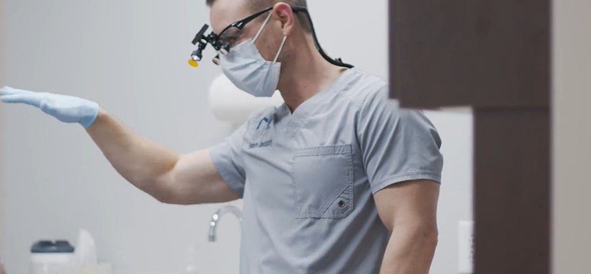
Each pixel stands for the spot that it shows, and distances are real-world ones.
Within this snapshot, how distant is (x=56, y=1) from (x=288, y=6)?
5.39ft

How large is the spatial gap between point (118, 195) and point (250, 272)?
4.57ft

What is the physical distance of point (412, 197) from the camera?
1850 millimetres

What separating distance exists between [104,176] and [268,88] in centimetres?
139

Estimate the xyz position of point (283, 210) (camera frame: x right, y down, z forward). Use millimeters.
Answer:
(-29, 180, 2034)

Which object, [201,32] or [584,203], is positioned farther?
[201,32]

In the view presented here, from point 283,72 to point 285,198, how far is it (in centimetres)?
34

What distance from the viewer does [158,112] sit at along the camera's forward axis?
326 centimetres

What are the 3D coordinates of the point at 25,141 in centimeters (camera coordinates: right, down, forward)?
(-113, 2, 346)

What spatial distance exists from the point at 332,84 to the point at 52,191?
1748 millimetres

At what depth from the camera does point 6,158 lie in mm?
3430

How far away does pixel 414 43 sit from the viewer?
0.59 meters

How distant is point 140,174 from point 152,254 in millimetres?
975

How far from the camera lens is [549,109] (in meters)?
0.56

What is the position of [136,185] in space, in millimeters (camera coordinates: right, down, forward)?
(-450, 137, 2353)

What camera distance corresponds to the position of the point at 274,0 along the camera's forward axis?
2.15 metres

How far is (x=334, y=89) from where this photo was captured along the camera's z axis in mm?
2058

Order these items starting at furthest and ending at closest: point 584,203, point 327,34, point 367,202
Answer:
point 327,34, point 367,202, point 584,203

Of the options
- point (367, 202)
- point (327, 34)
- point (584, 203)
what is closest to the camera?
point (584, 203)

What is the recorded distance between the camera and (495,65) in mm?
569

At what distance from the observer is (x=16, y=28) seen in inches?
138

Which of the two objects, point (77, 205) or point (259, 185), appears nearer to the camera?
point (259, 185)

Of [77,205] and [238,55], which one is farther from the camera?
[77,205]
